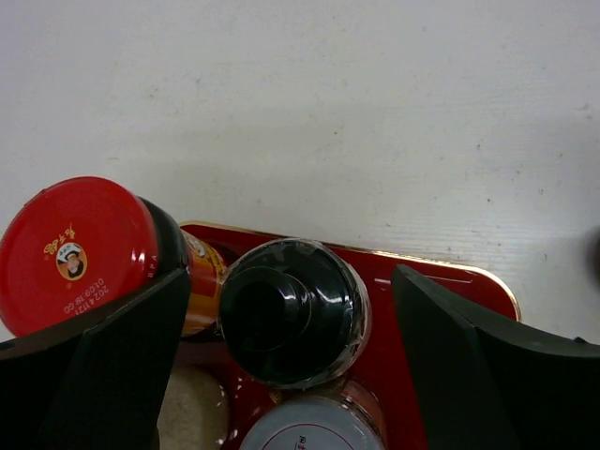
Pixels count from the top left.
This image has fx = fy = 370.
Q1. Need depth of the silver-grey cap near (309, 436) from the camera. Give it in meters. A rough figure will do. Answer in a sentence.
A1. The camera sees the silver-grey cap near (309, 436) at a depth of 0.14 m.

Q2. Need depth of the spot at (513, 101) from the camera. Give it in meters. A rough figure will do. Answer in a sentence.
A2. The camera sees the spot at (513, 101) at a depth of 0.26 m.

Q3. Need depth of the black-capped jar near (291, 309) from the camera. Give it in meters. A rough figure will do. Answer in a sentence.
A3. The camera sees the black-capped jar near (291, 309) at a depth of 0.13 m.

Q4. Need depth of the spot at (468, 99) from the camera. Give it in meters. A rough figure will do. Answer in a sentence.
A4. The camera sees the spot at (468, 99) at a depth of 0.27 m.

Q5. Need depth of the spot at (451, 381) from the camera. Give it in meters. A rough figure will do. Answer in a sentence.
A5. The camera sees the spot at (451, 381) at a depth of 0.09 m.

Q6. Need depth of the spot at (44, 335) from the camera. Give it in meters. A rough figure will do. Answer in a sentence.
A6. The camera sees the spot at (44, 335) at a depth of 0.08 m.

